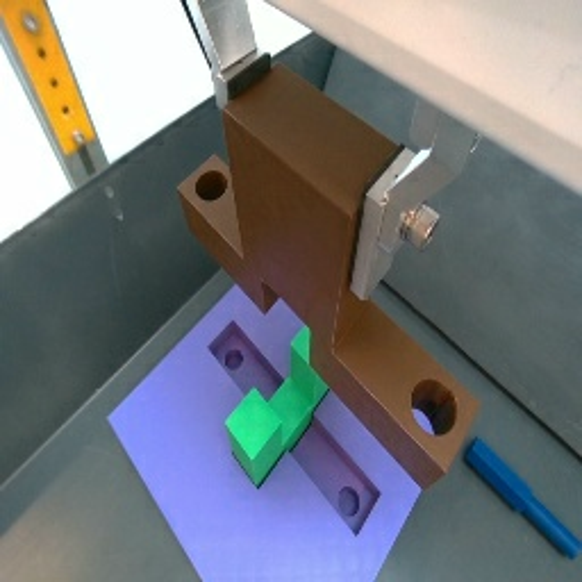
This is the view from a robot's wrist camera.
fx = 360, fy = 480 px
distance camera to the point at x=35, y=123 = 0.319 m
distance camera to the point at x=144, y=239 = 0.372 m
distance camera to the point at x=148, y=505 = 0.331 m
distance camera to the point at x=276, y=351 = 0.347 m
distance camera to the point at x=483, y=392 = 0.387 m
